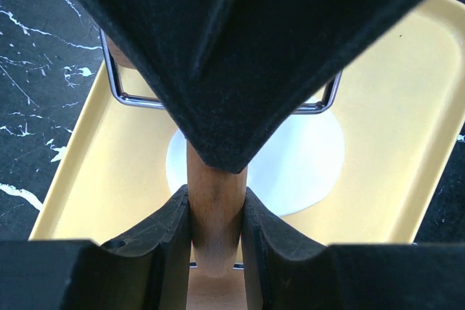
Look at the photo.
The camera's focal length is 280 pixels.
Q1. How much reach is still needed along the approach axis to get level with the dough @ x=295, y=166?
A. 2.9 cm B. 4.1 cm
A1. A

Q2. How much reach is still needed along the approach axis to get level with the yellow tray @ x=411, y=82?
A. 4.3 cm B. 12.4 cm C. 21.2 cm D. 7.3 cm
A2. D

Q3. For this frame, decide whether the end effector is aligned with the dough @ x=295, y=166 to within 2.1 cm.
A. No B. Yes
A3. A

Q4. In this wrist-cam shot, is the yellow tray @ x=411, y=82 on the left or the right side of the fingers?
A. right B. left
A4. A

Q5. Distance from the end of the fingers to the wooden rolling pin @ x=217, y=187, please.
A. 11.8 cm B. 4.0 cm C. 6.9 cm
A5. B

